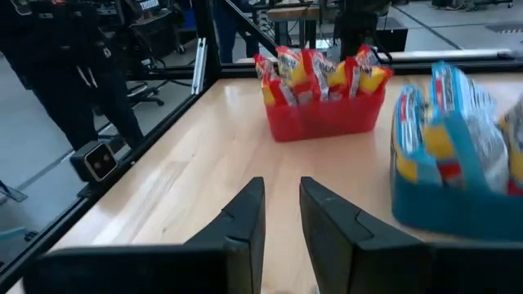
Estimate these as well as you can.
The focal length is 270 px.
Projected onto the approach axis, the distance from the fingertips to the red Maruchan packet at (279, 96) comes to 30cm.
